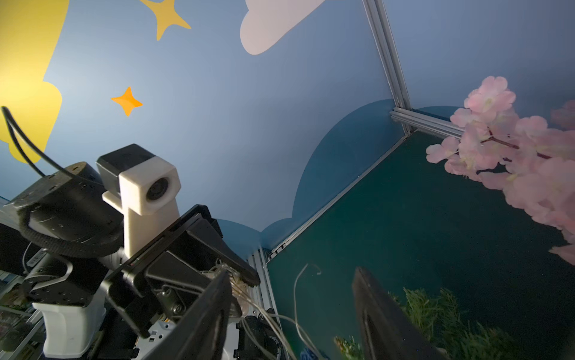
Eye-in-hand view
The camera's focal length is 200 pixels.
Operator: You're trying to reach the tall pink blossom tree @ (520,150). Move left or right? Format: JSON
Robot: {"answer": "right"}
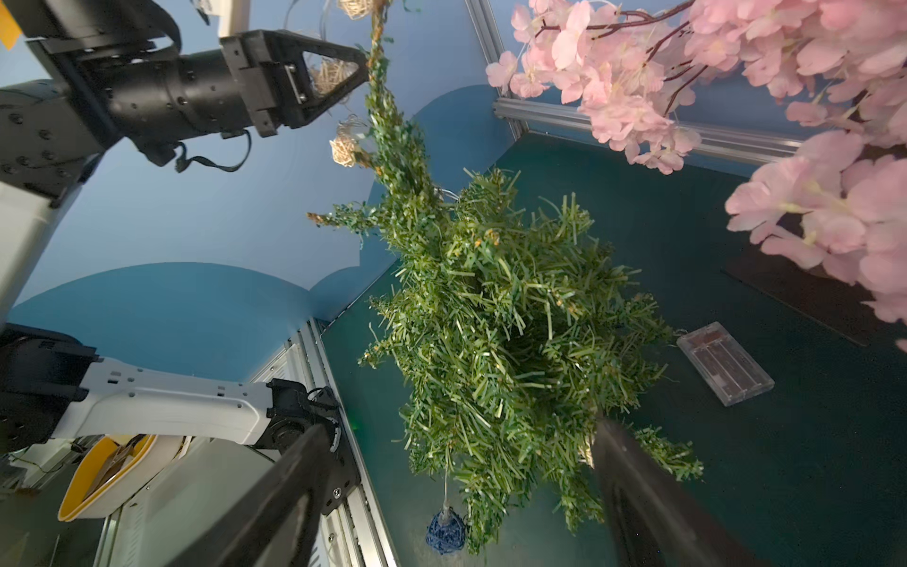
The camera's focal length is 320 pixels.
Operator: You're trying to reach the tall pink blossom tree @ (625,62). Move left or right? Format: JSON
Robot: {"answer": "right"}
